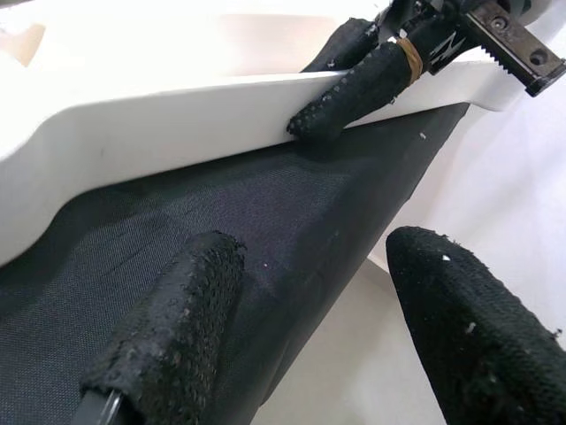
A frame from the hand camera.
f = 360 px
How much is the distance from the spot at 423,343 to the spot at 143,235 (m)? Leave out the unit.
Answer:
0.091
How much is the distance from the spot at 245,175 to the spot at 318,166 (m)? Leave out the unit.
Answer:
0.041
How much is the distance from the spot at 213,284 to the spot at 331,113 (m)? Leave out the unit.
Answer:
0.110
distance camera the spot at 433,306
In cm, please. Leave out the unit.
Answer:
7.4
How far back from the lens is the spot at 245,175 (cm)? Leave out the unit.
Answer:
15.5
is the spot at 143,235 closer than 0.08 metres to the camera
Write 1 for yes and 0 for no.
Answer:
0
